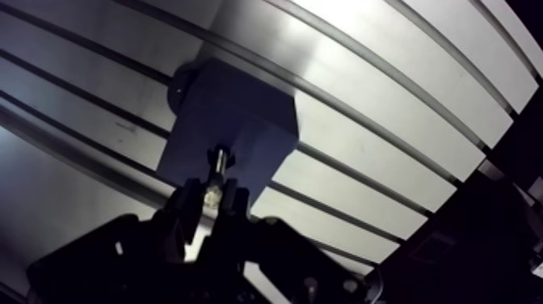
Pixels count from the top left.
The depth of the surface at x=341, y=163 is 293 millimetres.
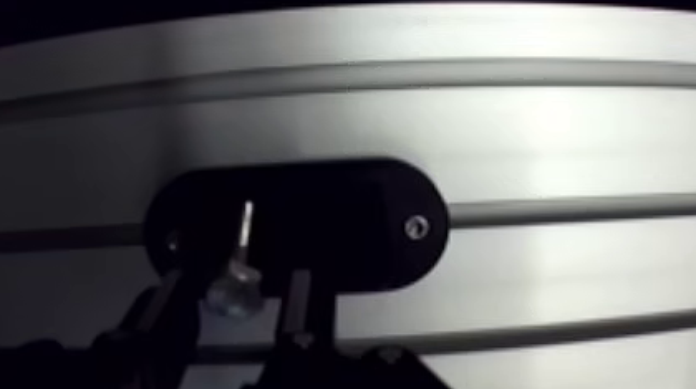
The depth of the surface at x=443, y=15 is 203 millimetres.
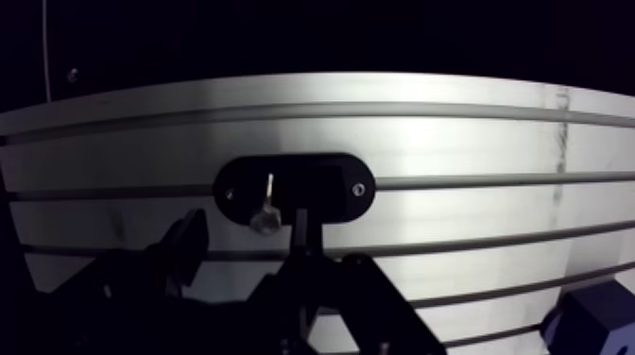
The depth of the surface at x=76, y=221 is 244 millimetres.
